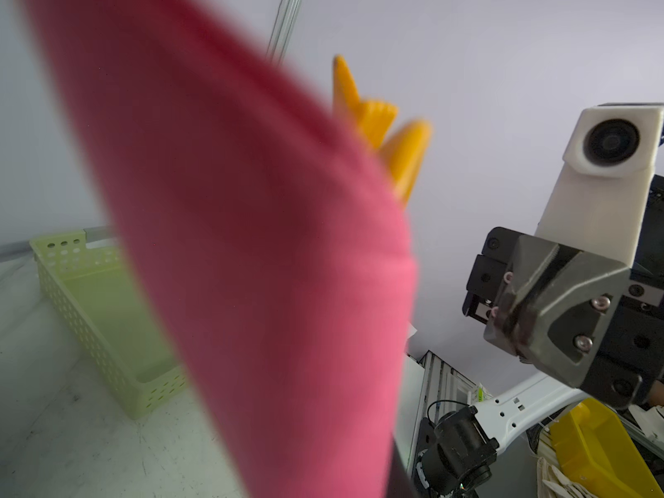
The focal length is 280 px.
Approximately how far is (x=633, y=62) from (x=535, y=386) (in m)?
0.542

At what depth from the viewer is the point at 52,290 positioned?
1.392ft

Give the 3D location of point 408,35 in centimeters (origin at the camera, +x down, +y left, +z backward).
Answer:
(-42.1, -16.2, -57.4)

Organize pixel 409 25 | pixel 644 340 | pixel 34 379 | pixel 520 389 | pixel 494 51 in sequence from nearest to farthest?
pixel 644 340 < pixel 34 379 < pixel 520 389 < pixel 494 51 < pixel 409 25

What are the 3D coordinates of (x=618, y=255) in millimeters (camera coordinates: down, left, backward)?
(3, -138, -126)

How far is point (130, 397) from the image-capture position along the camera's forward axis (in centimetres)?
36.2

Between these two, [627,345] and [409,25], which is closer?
[627,345]

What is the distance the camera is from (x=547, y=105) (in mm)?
509

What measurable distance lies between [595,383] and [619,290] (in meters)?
0.054

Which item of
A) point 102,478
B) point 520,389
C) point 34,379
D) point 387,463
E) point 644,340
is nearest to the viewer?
point 387,463

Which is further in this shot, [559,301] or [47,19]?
[559,301]

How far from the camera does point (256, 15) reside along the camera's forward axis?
2.051ft

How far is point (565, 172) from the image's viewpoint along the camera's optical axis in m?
0.149

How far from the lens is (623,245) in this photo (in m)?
0.125

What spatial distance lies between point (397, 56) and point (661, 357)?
0.642m

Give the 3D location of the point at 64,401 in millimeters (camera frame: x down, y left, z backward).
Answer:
(176, 329, -371)

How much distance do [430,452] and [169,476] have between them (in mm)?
396

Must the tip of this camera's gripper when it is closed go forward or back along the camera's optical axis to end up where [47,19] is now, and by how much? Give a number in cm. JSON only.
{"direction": "back", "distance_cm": 2.7}

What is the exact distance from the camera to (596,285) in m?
0.117

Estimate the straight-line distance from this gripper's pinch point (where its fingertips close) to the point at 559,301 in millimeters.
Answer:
97

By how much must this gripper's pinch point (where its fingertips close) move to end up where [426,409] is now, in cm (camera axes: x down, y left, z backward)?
(28.0, -20.5, -51.3)

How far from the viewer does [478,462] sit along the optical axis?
39.2 cm

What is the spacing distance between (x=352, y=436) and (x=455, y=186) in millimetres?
644

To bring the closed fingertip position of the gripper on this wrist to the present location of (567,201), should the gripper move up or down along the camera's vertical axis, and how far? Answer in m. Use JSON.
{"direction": "up", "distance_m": 0.074}

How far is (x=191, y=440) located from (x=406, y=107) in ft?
2.234

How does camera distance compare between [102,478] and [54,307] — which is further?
[54,307]

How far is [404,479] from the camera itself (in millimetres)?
61
